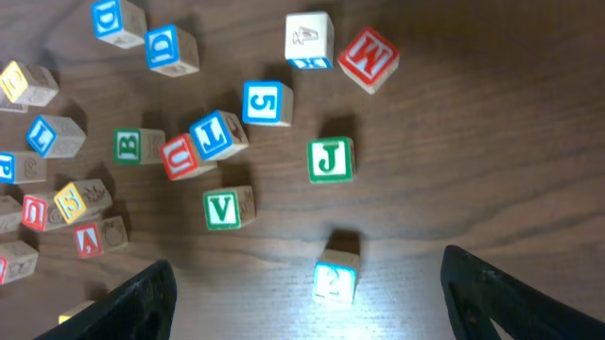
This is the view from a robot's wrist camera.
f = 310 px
In the camera image, which way should you not move to go from the green-lettered block at (331,157) toward the yellow block at (68,198), right or left? Answer: right
Sweeping your eyes across from the right edge, would the yellow block at (68,198) be seen before or after the midpoint? Answer: after
